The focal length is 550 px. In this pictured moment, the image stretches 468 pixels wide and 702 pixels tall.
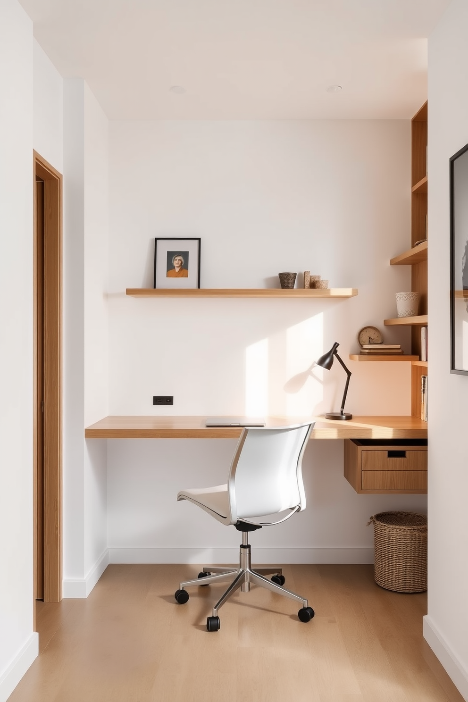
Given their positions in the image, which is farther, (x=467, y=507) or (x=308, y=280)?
(x=308, y=280)

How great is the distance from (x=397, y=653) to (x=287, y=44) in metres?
2.75

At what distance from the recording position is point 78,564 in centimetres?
290

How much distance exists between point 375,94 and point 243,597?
9.29ft

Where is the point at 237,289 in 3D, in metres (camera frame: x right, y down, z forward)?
(0.02, -0.35, 3.16)

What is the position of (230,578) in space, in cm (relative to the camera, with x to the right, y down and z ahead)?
(-2, 118, 284)

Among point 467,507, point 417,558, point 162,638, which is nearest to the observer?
point 467,507

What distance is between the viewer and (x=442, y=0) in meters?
2.20

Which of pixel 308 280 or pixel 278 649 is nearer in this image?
pixel 278 649

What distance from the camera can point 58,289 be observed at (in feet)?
9.29

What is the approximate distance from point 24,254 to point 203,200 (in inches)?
57.1

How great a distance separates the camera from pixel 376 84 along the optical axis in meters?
2.91

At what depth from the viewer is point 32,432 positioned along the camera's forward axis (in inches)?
92.4

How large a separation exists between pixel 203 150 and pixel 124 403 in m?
1.66

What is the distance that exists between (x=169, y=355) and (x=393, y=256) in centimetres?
153

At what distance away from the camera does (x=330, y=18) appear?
7.59ft

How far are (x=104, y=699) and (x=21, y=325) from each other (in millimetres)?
1462

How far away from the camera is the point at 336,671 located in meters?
2.22

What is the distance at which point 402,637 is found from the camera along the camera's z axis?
8.18 feet

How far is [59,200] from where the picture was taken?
2844mm

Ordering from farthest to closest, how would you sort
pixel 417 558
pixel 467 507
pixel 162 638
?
pixel 417 558 → pixel 162 638 → pixel 467 507

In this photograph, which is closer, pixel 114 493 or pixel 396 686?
pixel 396 686

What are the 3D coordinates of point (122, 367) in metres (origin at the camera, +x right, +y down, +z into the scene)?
(-0.70, 0.10, 3.44)
